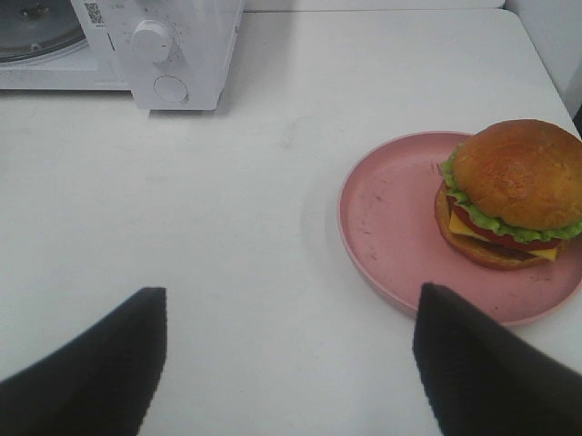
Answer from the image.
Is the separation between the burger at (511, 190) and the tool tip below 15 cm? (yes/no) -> No
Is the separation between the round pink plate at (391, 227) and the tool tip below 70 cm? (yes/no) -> Yes
